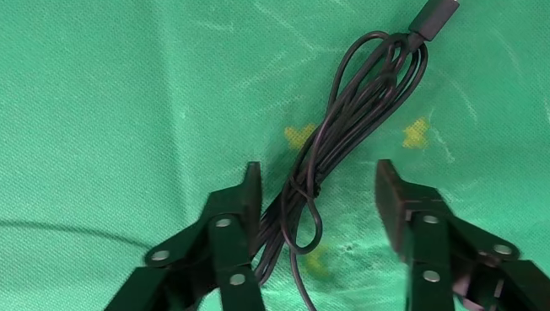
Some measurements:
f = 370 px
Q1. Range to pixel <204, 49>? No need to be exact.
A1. The camera is 168 mm from pixel <204, 49>.

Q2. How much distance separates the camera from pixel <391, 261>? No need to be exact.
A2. I'd say 183 mm.

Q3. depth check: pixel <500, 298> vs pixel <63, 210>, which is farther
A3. I'd go with pixel <63, 210>.

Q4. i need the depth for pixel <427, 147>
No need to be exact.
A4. It's about 176 mm away.

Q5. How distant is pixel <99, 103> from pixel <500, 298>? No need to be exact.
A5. approx 169 mm

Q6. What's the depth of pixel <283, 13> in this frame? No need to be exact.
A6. Around 167 mm.

